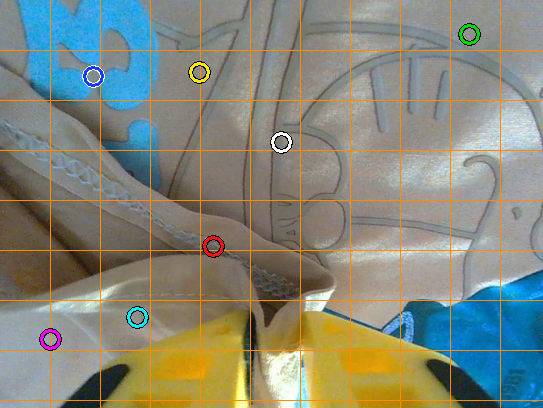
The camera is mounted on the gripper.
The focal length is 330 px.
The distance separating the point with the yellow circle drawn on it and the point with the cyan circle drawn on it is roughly 3 in.
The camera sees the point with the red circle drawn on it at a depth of 4 in.
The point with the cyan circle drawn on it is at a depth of 4 in.
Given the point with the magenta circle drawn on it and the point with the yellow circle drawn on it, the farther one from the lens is the point with the magenta circle drawn on it.
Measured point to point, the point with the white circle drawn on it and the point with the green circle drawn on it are 2 in apart.
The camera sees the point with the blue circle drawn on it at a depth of 3 in.
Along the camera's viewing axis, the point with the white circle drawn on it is 3 in out.
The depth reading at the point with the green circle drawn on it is 3 in.
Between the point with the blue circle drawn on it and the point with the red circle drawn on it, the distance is 2 in.
